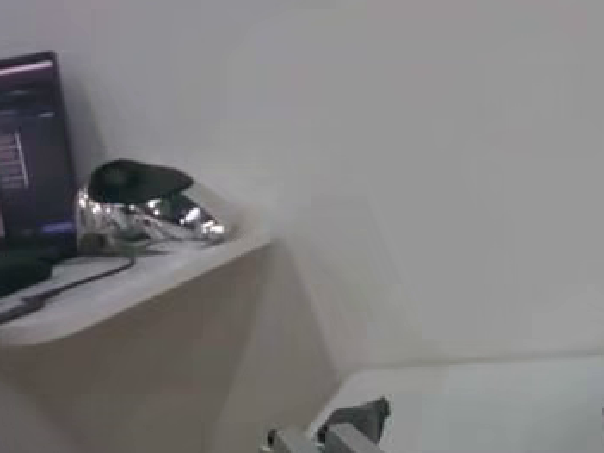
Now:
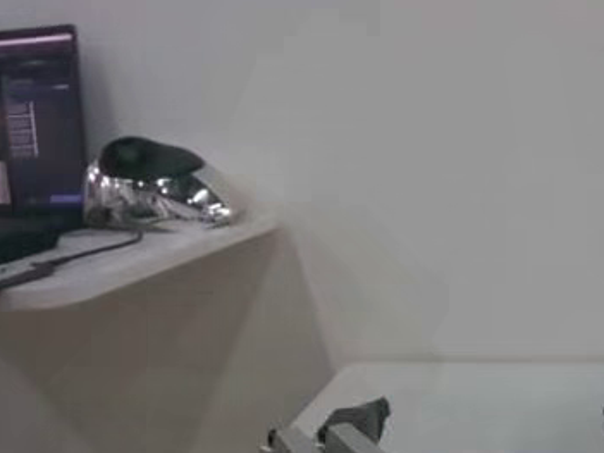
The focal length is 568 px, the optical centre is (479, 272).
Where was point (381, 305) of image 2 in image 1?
[383, 311]
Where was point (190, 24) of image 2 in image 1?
[168, 41]
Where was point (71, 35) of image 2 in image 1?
[51, 62]
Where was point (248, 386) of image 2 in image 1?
[256, 401]
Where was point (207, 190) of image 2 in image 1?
[198, 208]
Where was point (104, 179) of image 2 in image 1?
[94, 205]
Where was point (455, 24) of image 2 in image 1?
[436, 20]
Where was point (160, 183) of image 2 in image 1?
[151, 205]
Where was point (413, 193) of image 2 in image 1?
[407, 196]
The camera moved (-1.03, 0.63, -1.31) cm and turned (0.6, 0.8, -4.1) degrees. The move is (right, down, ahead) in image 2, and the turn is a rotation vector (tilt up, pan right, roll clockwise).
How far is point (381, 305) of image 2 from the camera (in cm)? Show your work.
Match in image 1: (383, 311)
Lens distortion: small
With the camera's turn undone = (383, 311) rotated by (-0.6, -0.8, 4.1) degrees = (372, 310)
Disparity in x = 372 - 381 = -9 px, too small to triangulate
Estimated depth ≈ 77.7 cm
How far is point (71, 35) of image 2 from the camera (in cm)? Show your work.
Match in image 1: (51, 62)
Lens distortion: too large to triangulate
Estimated depth ≈ 74.9 cm
